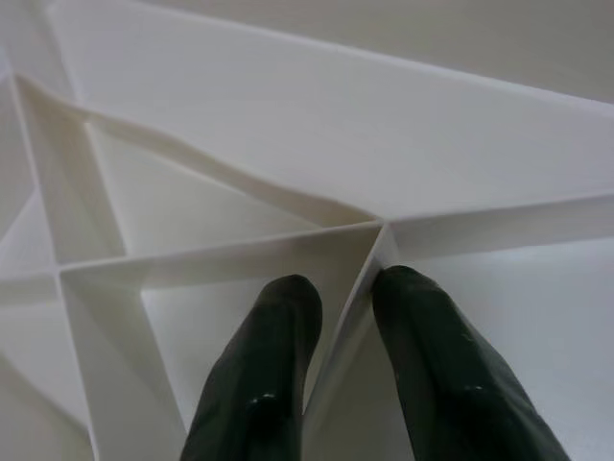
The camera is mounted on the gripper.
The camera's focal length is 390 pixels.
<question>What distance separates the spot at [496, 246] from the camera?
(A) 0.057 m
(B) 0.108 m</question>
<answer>B</answer>
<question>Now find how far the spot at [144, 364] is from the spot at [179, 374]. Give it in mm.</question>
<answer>12 mm</answer>
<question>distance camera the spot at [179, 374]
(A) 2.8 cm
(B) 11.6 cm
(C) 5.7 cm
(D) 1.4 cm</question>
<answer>B</answer>
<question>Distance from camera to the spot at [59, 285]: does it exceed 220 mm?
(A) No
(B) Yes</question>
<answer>A</answer>
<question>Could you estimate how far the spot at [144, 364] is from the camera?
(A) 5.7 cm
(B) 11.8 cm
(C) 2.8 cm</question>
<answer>B</answer>
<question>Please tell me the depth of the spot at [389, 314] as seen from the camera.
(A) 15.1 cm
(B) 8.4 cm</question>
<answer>B</answer>
